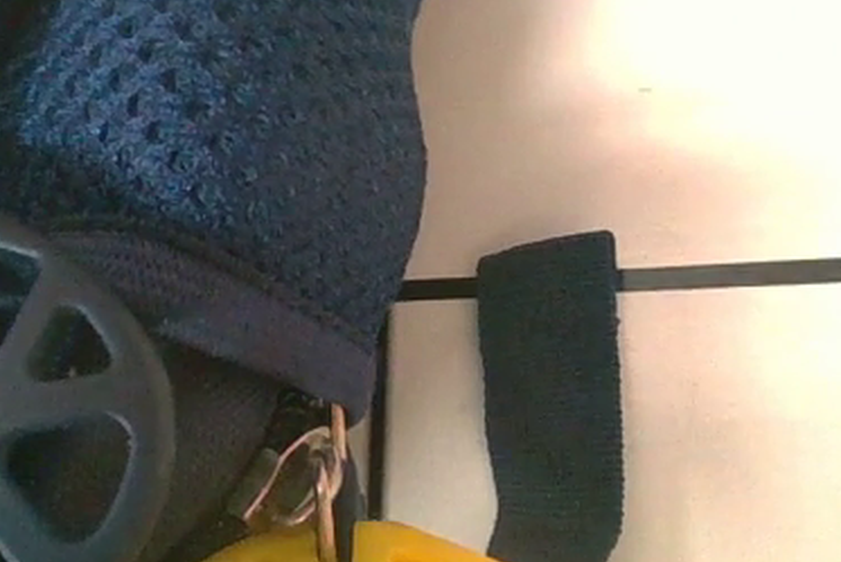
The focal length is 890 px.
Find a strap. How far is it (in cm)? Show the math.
Position in the image: (544, 294)
Endpoints: (488, 418), (619, 414)
Apparent size = sqrt((619 - 488)**2 + (418 - 414)**2) = 131 px
Actual size ~ 2.1 cm
Depth = focal length * actual size / apparent size = 890 * 2.1 / 131 = 14.3 cm
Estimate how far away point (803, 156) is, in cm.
14.5
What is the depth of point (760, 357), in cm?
13.8
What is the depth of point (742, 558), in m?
0.131
